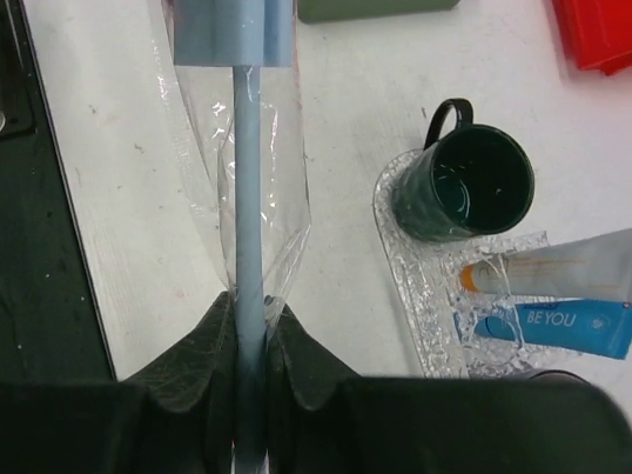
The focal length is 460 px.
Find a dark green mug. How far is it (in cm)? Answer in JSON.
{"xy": [468, 185], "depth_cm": 42.9}
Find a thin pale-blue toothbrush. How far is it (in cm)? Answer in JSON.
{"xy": [248, 202], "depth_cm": 10.2}
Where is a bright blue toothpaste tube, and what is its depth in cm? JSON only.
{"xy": [562, 326], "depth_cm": 32.5}
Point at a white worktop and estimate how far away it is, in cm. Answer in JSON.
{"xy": [109, 202], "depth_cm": 40.2}
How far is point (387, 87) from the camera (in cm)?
45.6
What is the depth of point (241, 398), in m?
0.11
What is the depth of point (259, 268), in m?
0.11
